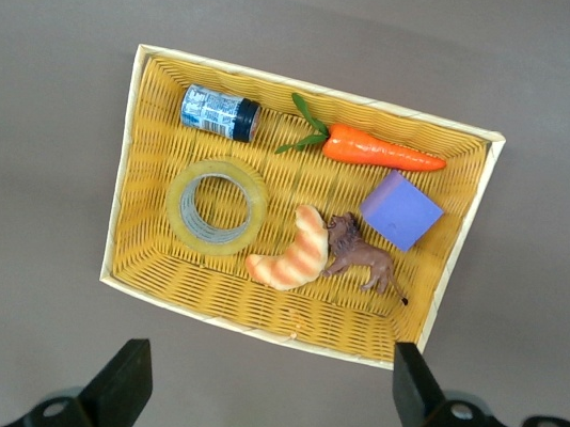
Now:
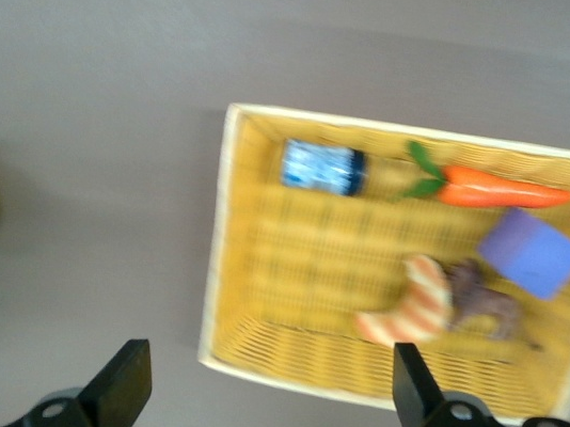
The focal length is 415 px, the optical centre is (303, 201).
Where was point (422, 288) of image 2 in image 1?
[302, 234]
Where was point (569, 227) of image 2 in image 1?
[441, 194]
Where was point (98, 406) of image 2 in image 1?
on the gripper
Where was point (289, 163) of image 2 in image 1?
[187, 104]
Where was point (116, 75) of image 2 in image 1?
[50, 12]
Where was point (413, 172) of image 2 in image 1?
[305, 128]
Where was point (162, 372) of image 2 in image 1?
[72, 293]
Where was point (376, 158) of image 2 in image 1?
[272, 111]
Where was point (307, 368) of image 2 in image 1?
[196, 297]
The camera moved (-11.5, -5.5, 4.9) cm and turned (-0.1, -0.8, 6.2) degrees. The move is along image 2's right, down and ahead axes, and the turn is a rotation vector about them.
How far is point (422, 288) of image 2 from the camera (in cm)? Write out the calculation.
Match in image 1: (302, 234)
Lens distortion: small
Corrected for the turn = (302, 234) rotated by (0.1, 0.8, -6.2) degrees = (311, 233)
Disparity in x = 311 − 422 = -111 px
Pixels from centre = 311 − 303 = 8 px
Depth = (focal length × move right − pixels from centre × move ahead) / disparity = (415 × (-11.5) − 8 × 4.9) / (-111) = (-4772.5 − 39.2) / (-111) = -4811.7 / (-111) = 43.3 cm
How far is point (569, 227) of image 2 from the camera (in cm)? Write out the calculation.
Match in image 1: (441, 194)
Lens distortion: small
Corrected for the turn = (441, 194) rotated by (0.1, 0.8, -6.2) degrees = (446, 178)
Disparity in x = 446 − 569 = -123 px
Pixels from centre = 446 − 303 = 143 px
Depth = (focal length × move right − pixels from centre × move ahead) / disparity = (415 × (-11.5) − 143 × 4.9) / (-123) = (-4772.5 − 700.7) / (-123) = -5473.2 / (-123) = 44.5 cm
